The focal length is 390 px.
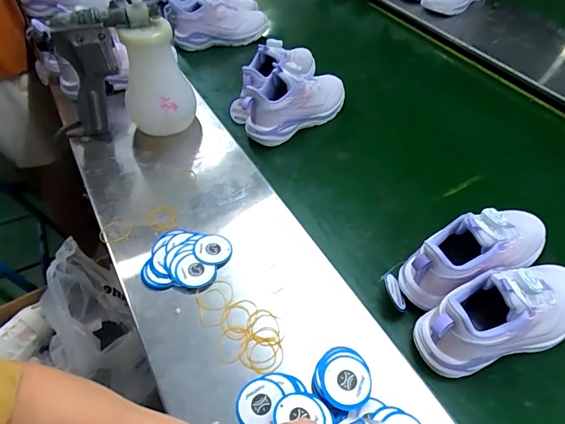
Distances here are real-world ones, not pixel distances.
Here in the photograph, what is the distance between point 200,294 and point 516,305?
1.128 feet

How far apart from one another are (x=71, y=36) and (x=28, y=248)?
0.984m

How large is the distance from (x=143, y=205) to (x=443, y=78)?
0.643 metres

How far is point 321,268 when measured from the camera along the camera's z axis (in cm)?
51.0

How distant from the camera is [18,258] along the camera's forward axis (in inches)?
51.02

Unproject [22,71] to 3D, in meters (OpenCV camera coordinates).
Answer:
(-0.597, -0.323, 0.924)

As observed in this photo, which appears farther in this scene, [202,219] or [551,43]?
[551,43]

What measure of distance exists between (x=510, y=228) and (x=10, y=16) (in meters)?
1.076

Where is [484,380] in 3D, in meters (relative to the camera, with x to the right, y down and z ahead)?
(0.225, 0.187, 0.430)

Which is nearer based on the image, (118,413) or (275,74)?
(118,413)

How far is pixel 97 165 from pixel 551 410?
0.684 metres

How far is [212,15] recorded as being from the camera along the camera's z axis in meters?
0.836

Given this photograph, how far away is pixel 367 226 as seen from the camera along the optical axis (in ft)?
1.874

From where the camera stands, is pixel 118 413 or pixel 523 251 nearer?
pixel 118 413

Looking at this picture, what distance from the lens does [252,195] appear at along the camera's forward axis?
58.5cm

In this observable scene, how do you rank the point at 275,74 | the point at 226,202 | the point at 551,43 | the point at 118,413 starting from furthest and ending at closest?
the point at 551,43
the point at 275,74
the point at 226,202
the point at 118,413

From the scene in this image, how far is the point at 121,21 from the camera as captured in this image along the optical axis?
0.543 m

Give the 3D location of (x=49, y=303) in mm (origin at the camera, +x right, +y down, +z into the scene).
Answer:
(-369, 145, 637)

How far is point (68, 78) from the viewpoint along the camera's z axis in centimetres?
69.7

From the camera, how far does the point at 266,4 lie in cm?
114.8

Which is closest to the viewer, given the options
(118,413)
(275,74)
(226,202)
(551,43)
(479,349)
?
(118,413)

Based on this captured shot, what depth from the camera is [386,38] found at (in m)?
1.003

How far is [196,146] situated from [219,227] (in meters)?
0.185
